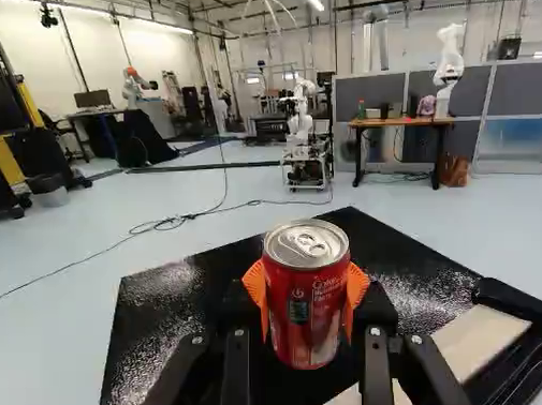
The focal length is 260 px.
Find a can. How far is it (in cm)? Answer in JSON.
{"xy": [305, 258], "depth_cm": 15.4}
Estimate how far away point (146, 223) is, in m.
2.489
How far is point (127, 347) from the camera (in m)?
0.309
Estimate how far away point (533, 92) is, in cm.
271.0
